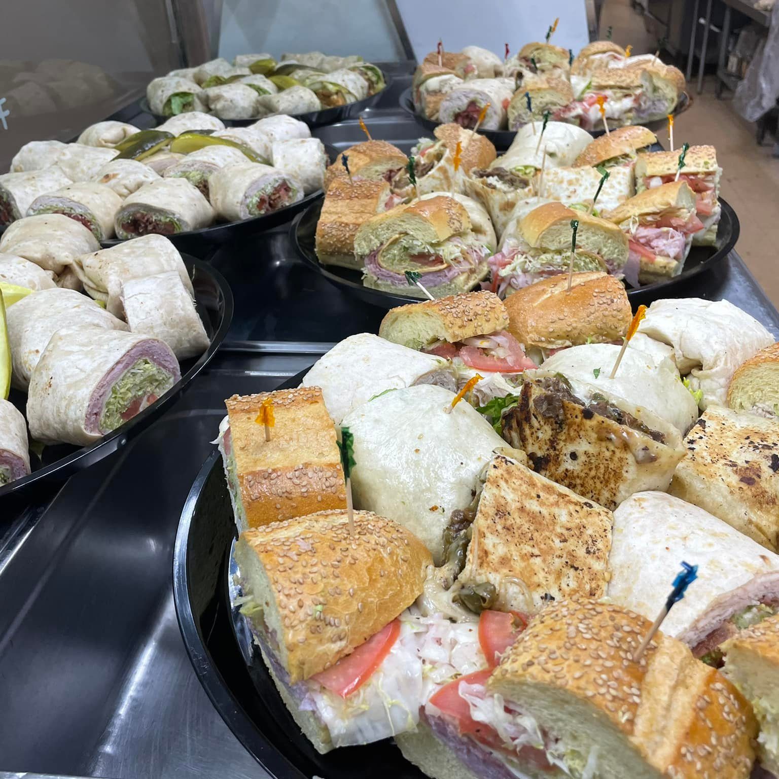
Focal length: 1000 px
[INFO] the sliced pickle at 207,140 distance to camera: 44.1 inches
[INFO] the sliced pickle at 207,140 real-world length: 4.1 inches
[INFO] the grilled panini bread at 591,443 distance from viewpoint: 21.4 inches
[INFO] dist the grilled panini bread at 591,443 to the sliced pickle at 207,140: 28.6 inches
[INFO] real length of the grilled panini bread at 591,443: 3.9 inches
